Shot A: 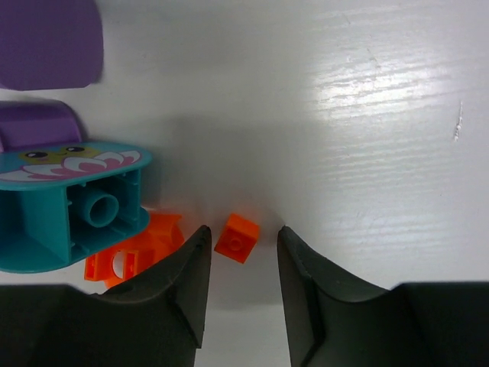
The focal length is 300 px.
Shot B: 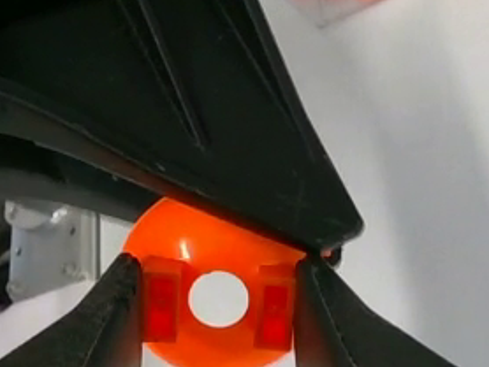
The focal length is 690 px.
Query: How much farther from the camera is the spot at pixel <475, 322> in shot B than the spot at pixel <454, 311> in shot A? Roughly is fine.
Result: 12in.
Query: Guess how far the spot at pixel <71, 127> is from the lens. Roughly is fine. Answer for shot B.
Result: Approximately 5in.
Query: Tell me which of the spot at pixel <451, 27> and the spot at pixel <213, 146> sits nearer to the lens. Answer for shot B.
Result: The spot at pixel <213, 146>.
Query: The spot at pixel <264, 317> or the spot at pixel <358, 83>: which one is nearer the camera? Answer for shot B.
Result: The spot at pixel <264, 317>.
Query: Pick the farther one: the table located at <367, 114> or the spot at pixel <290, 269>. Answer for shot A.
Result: The table located at <367, 114>.
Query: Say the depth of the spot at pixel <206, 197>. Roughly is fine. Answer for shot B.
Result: Approximately 6in.
